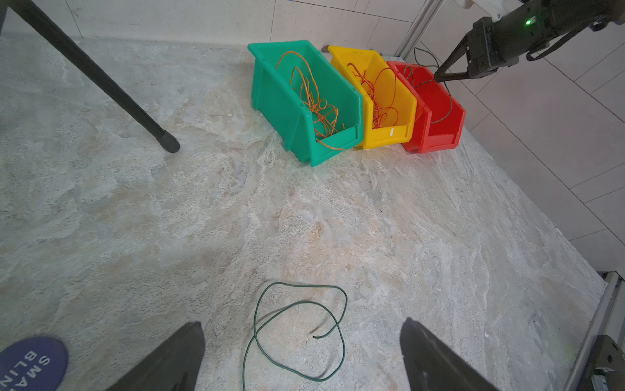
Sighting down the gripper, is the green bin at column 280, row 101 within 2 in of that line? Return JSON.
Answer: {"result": false}
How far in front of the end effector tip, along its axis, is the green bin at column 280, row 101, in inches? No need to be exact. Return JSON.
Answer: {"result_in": 11}
